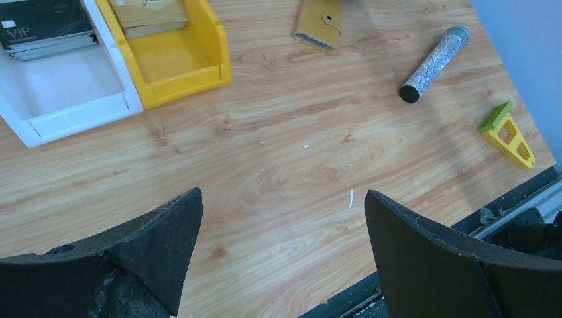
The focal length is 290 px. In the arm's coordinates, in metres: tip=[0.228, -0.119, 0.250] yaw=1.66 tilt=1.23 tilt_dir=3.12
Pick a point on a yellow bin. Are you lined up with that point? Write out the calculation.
Yellow bin: pixel (176, 59)
Spot straight below the gripper: (226, 231)
Gap right in the image ≈ -0.090 m
Gap up in the image ≈ 0.234 m
Image right, in the arm's axes = (cos(yaw), sin(yaw)) = (cos(1.66), sin(1.66)) = (-0.089, 0.996)
Image up, in the arm's axes = (-sin(yaw), cos(yaw)) = (-0.996, -0.089)
Move = gap right × image right + gap up × image up = -0.090 × (-0.089, 0.996) + 0.234 × (-0.996, -0.089) = (-0.225, -0.110) m
Target = tip + move = (0.228, -0.119) + (-0.225, -0.110) = (0.003, -0.229) m
Length of the move = √((-0.225)² + (-0.110)²) = 0.250 m
Lined up (within 0.02 m)? 0.250 ≥ 0.02, so no
